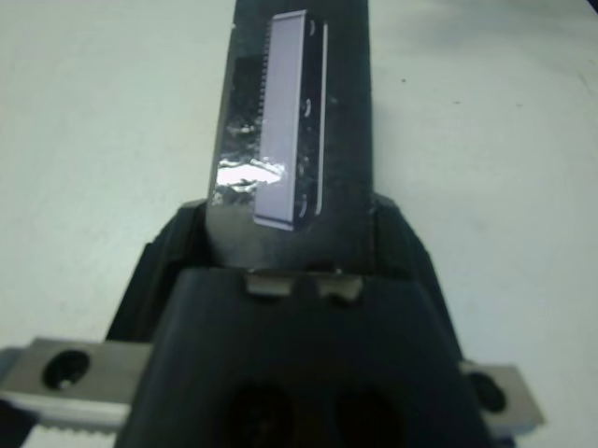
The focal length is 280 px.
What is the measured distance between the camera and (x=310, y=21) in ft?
0.35

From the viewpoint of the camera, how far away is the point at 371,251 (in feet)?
0.27

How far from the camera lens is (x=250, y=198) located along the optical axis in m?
0.09

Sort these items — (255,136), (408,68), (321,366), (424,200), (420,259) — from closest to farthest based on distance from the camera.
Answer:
(321,366)
(420,259)
(255,136)
(424,200)
(408,68)

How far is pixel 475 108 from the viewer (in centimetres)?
14.6

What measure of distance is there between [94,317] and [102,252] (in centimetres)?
2.6

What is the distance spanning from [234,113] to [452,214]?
0.10 m

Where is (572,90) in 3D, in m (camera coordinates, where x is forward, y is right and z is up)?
(0.152, 0.168, 0.079)

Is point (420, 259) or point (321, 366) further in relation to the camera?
point (420, 259)

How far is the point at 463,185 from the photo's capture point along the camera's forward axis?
125mm

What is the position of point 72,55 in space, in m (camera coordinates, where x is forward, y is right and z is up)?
(0.166, -0.129, 0.104)

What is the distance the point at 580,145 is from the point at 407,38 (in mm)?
113

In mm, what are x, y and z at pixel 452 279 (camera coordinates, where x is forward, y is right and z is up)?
(106, 66, -21)

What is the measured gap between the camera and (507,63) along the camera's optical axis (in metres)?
0.16

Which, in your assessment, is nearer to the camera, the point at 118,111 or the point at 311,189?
the point at 311,189

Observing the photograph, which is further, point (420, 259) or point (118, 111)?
point (118, 111)

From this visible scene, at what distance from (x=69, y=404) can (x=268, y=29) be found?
0.423 ft

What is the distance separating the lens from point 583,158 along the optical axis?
13.0 cm

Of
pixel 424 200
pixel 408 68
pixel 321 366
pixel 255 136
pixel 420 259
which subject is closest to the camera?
pixel 321 366

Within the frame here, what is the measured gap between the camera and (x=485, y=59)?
164mm

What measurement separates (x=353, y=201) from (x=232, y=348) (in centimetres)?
6.0

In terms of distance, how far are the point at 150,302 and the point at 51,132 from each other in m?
0.13

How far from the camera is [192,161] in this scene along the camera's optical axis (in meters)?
0.13
